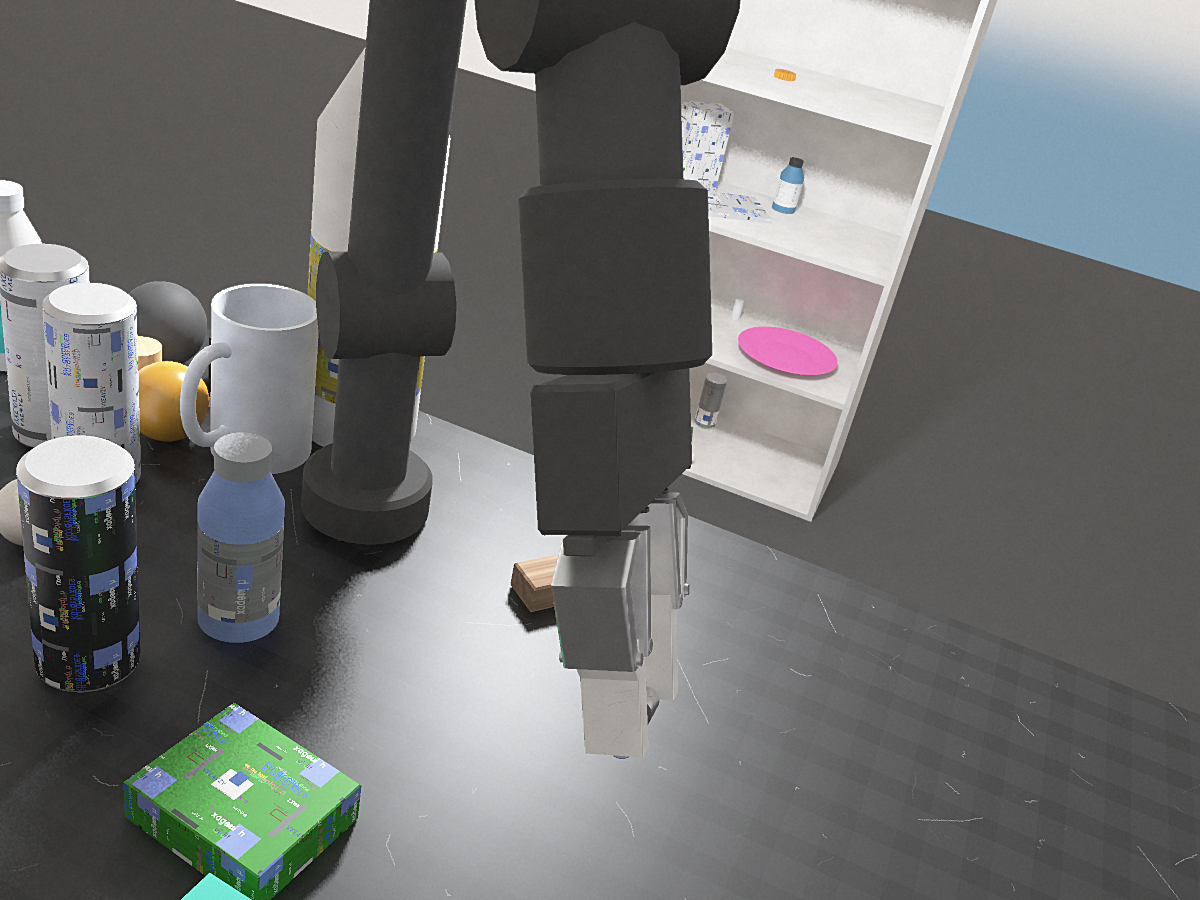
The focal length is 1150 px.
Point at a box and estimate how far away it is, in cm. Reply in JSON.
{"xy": [242, 803], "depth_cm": 54.3}
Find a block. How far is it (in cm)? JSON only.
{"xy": [535, 582], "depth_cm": 73.4}
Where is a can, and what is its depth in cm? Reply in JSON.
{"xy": [93, 365], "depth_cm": 70.2}
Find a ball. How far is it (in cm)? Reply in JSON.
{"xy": [166, 401], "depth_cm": 79.2}
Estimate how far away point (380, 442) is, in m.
0.743
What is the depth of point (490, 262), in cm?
348.6
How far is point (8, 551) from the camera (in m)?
0.699
